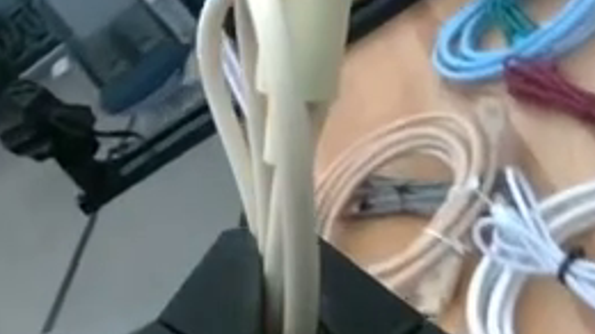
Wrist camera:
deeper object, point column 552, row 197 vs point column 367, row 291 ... Point column 552, row 197.
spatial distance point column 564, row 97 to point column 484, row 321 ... 7.2 inches.
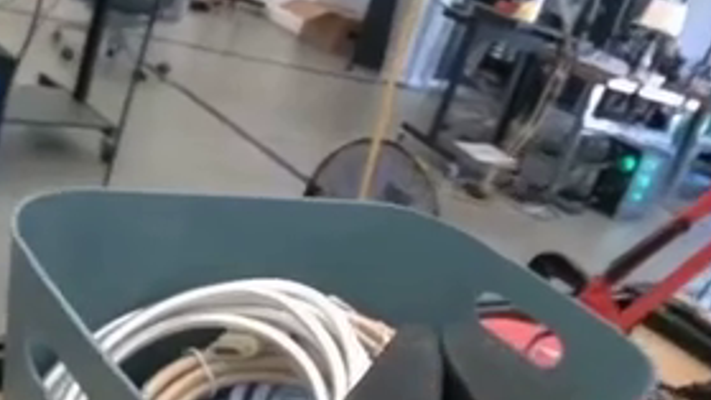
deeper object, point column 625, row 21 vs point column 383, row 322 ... Point column 625, row 21.
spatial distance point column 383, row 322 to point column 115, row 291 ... 6.8 inches.
